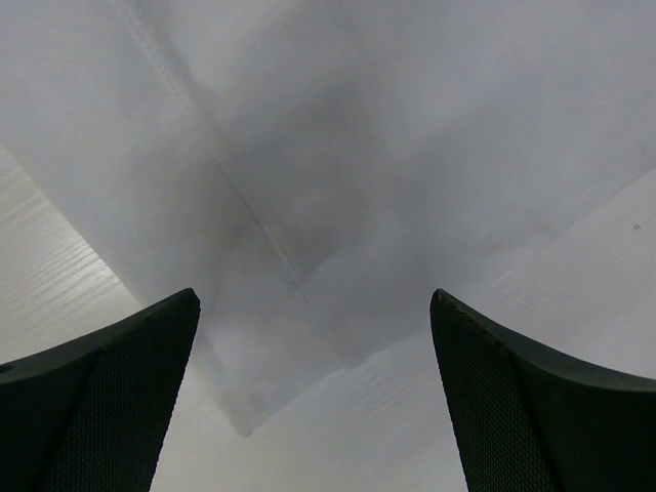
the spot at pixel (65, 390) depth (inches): 3
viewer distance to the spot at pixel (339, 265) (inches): 8
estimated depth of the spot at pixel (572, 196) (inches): 8
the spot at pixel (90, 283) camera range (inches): 7
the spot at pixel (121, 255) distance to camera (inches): 7
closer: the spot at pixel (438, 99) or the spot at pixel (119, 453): spot at pixel (119, 453)
